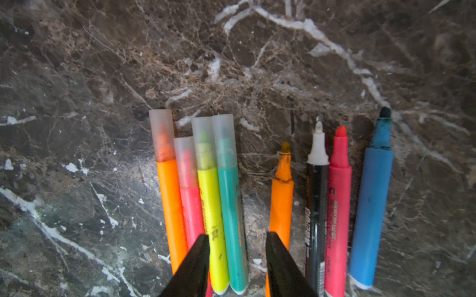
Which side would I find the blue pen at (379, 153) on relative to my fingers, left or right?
right
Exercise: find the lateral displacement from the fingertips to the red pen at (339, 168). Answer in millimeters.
68 millimeters right
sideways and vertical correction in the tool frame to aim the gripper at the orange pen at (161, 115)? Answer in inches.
2.2 inches left and 2.1 inches up
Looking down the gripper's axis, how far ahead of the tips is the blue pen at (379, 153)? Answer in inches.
1.3 inches
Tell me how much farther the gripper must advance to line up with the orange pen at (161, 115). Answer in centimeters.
5.3 centimeters
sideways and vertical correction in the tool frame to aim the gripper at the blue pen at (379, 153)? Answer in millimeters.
92 millimeters right and 36 millimeters up
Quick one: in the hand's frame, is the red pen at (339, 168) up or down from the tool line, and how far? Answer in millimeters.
26 millimeters up
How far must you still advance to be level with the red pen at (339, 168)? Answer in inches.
1.3 inches
